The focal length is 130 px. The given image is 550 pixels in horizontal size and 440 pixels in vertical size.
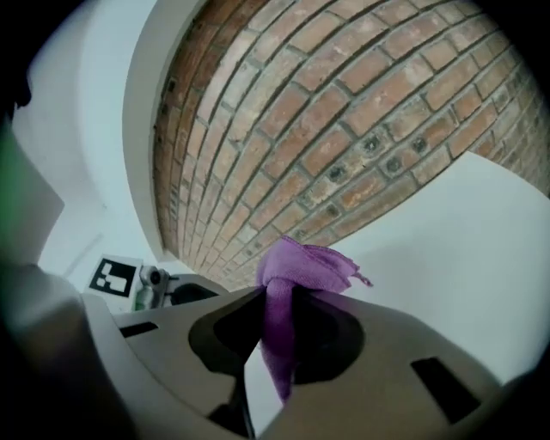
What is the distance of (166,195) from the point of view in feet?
1.63

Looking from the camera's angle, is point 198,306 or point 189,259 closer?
point 198,306

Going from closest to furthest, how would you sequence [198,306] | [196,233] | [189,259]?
[198,306], [196,233], [189,259]

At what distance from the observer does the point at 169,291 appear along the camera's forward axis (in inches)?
5.32

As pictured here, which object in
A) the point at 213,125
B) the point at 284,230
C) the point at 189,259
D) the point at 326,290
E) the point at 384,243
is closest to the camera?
the point at 326,290

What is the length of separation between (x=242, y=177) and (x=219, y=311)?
13.02 inches

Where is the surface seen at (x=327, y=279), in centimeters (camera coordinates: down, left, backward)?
(4.4, -3.9, -9.2)

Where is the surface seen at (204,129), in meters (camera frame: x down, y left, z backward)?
(-0.249, 0.196, -0.275)

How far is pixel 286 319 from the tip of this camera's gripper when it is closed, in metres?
0.03

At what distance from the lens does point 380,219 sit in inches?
10.79

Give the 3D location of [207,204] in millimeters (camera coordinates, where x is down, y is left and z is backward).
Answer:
(-65, 259, -443)

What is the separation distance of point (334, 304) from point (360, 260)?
0.868 feet

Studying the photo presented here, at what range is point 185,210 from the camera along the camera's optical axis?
1.680 ft

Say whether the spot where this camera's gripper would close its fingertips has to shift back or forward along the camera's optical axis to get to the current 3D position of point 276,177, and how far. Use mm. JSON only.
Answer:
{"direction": "forward", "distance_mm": 200}

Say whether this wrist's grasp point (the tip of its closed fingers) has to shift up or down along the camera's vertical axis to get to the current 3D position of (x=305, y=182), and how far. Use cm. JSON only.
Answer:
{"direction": "up", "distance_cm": 14.6}

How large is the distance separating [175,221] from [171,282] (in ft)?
2.02

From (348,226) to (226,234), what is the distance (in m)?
0.44

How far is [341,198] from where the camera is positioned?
0.29 m

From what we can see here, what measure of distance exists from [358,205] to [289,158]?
0.20 m

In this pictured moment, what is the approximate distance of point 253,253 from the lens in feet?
1.73

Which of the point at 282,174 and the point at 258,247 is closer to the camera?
the point at 282,174

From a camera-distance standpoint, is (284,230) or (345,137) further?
(284,230)

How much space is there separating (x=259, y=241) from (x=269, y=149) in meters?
0.31

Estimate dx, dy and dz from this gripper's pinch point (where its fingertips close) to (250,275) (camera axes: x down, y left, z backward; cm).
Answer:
(23.7, 14.2, -56.7)

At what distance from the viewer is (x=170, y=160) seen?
0.37 meters

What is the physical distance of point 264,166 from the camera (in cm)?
29.8

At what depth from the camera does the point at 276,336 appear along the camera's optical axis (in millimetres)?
83
